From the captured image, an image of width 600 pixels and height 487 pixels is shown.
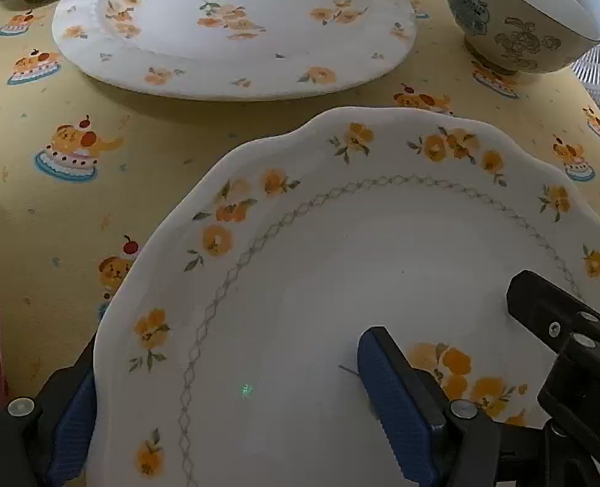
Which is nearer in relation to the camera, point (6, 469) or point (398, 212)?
point (6, 469)

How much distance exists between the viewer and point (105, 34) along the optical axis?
0.143 meters

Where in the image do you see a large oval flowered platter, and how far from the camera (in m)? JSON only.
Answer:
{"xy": [236, 15], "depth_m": 0.198}

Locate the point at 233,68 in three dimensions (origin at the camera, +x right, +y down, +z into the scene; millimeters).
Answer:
(-25, -69, 137)

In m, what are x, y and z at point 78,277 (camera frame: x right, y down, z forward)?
(-0.083, 0.014, 0.125)

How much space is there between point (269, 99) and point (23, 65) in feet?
0.559

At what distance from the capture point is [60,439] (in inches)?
2.34

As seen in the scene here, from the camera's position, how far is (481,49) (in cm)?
20.7

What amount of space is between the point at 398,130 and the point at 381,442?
111 millimetres

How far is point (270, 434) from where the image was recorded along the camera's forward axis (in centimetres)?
10.7

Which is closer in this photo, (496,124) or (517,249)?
(517,249)

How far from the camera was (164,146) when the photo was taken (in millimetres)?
155

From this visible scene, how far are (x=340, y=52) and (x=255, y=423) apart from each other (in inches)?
5.91

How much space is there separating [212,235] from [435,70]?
0.587ft

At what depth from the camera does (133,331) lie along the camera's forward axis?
3.54 inches

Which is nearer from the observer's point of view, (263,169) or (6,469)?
(6,469)

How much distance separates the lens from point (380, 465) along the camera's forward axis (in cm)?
11.0

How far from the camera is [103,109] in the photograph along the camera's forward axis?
160 mm
